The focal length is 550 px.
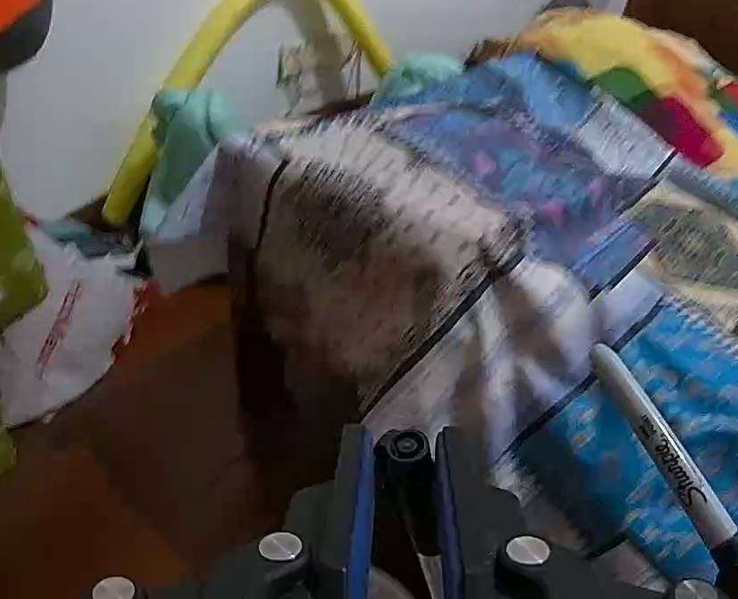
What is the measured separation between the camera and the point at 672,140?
74.7 cm

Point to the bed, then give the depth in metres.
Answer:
(718, 357), 0.405 metres

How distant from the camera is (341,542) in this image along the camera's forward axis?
0.263ft

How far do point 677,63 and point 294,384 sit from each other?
90.1 centimetres

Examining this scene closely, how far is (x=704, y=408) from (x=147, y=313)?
892mm

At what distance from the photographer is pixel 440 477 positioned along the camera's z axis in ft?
0.334

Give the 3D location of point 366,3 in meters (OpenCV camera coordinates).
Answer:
(-0.017, -0.779, 1.292)

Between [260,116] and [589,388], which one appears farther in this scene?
[260,116]

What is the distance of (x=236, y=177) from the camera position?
19.48 inches

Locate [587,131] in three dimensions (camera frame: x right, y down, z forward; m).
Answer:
(0.340, -0.266, 0.782)

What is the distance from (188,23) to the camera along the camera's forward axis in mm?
950

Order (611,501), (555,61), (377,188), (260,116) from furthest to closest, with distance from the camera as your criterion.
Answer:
(260,116) > (555,61) > (377,188) > (611,501)

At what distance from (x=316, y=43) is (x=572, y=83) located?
0.696m

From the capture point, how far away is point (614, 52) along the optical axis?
803 millimetres

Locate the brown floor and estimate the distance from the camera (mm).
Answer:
(158, 446), 776 mm

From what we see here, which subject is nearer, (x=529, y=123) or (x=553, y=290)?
(x=553, y=290)

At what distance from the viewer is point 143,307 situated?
3.046 feet

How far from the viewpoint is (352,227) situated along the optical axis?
43.6 centimetres

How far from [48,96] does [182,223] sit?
1.868 feet
